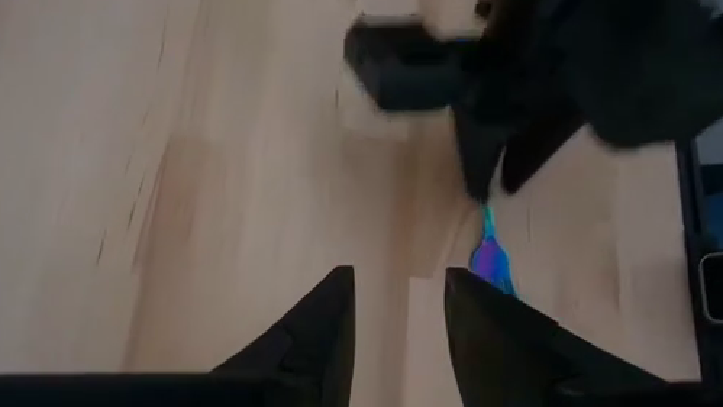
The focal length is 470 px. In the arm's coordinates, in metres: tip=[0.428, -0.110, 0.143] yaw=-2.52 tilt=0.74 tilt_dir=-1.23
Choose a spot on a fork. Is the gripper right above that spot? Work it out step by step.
Fork: pixel (493, 257)
Going straight down, the gripper lands at: (318, 343)
Error right in the image ≈ 0.101 m
Error up in the image ≈ 0.050 m
Image right, in the arm's axes = (cos(yaw), sin(yaw)) = (cos(-2.52), sin(-2.52)) = (-0.813, -0.582)
Image up, in the arm's axes = (-sin(yaw), cos(yaw)) = (0.582, -0.813)
Move = error right × image right + error up × image up = 0.101 × (-0.813, -0.582) + 0.050 × (0.582, -0.813) = (-0.053, -0.099) m
Target = tip + move = (0.428, -0.110) + (-0.053, -0.099) = (0.375, -0.209) m
Distance to move = √((-0.053)² + (-0.099)²) = 0.112 m
Lined up (within 0.02 m)? 0.112 ≥ 0.02, so no
